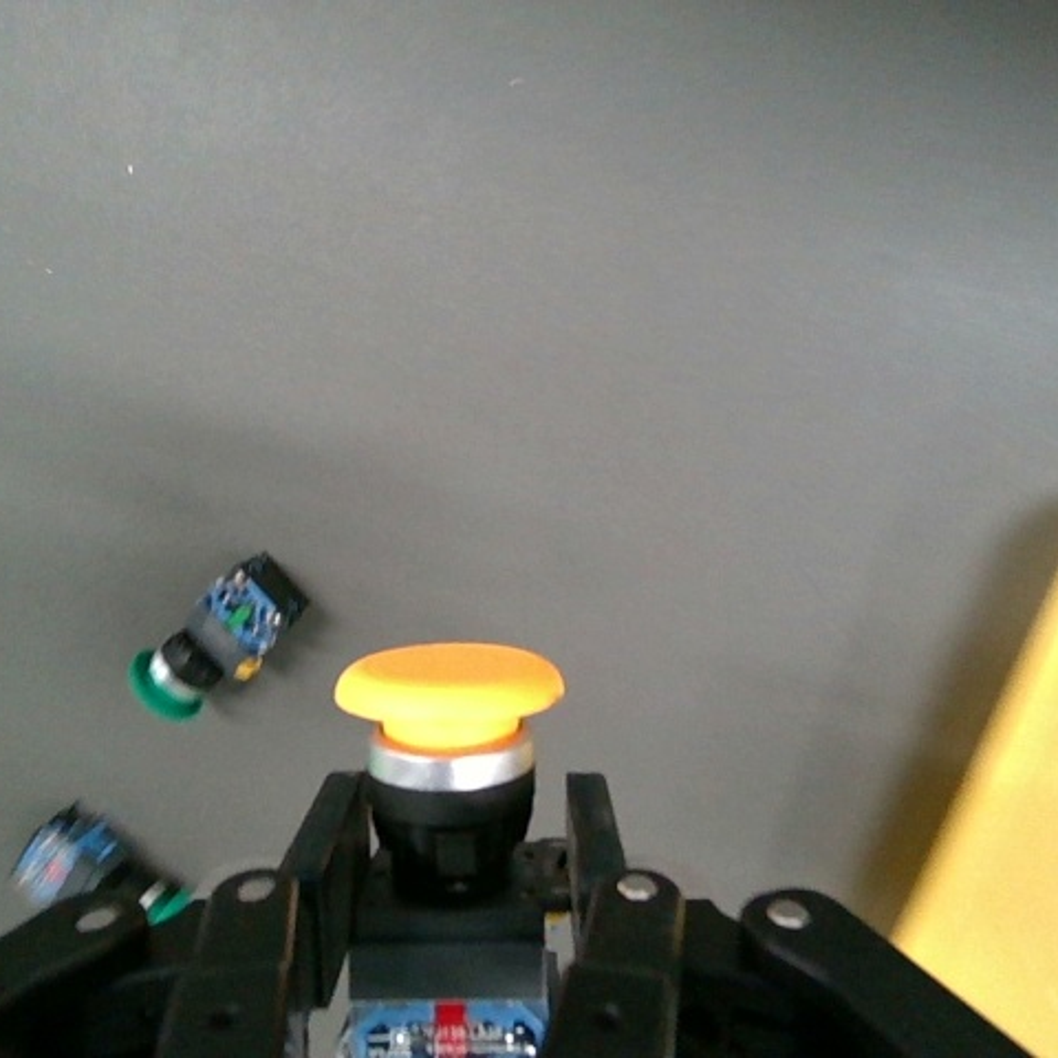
Operator: Depth of the yellow tray from the viewer in millimetres? Format: JSON
Robot: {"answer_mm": 373}
Operator: How far does the yellow button near column 437, row 695 extend at its longest in millimetres? Format: JSON
Robot: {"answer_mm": 37}
Operator: Distance, the yellow button near column 437, row 695 to the yellow tray near column 1054, row 909 in millimetres? Format: JSON
Robot: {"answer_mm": 374}
Operator: What's the distance to the yellow button near column 437, row 695 from the camera position in millimetres? Format: JSON
Robot: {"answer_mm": 138}
